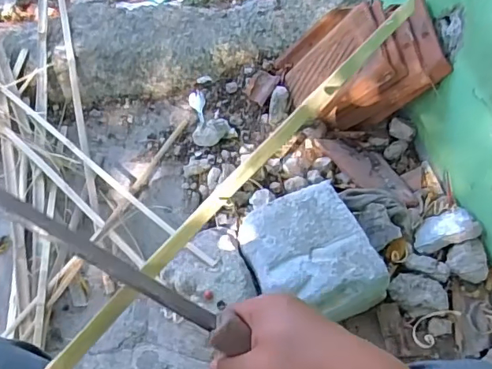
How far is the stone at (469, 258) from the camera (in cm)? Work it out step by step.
Edges: (474, 239), (474, 284)
Physical span ≈ 7.7 cm
Span in pixels = 284 - 239 = 45 px
Focal length ≈ 490 px
Distance = focal length · physical span / span in pixels = 490 · 7.7 / 45 = 83.8 cm
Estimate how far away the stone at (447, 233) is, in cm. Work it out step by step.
Edges: (413, 246), (479, 222)
Physical span ≈ 12.5 cm
Span in pixels = √((479 - 413)² + (246 - 222)²) = 70 px
Distance = focal length · physical span / span in pixels = 490 · 12.5 / 70 = 87.5 cm
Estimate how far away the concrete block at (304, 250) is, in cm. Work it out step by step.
Edges: (282, 196), (346, 318)
Physical span ≈ 23.7 cm
Span in pixels = √((346 - 282)² + (318 - 196)²) = 138 px
Distance = focal length · physical span / span in pixels = 490 · 23.7 / 138 = 84.2 cm
